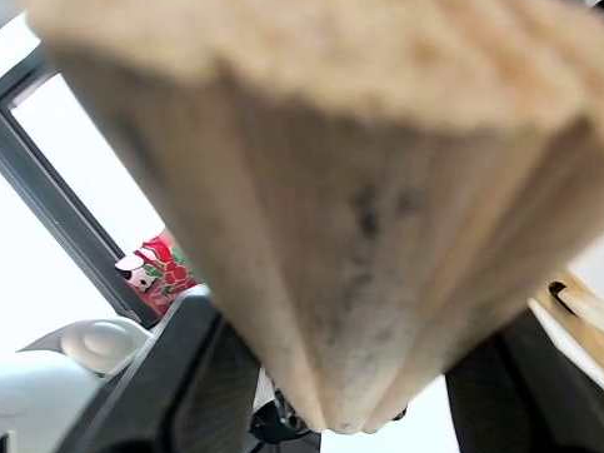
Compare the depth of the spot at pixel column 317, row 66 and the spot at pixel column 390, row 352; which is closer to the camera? the spot at pixel column 317, row 66
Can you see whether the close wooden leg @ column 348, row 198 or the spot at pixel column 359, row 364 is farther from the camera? the spot at pixel column 359, row 364
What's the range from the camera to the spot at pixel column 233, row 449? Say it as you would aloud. seven centimetres
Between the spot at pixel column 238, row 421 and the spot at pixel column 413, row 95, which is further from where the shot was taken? the spot at pixel column 238, row 421
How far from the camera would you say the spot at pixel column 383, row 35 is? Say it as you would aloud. four centimetres
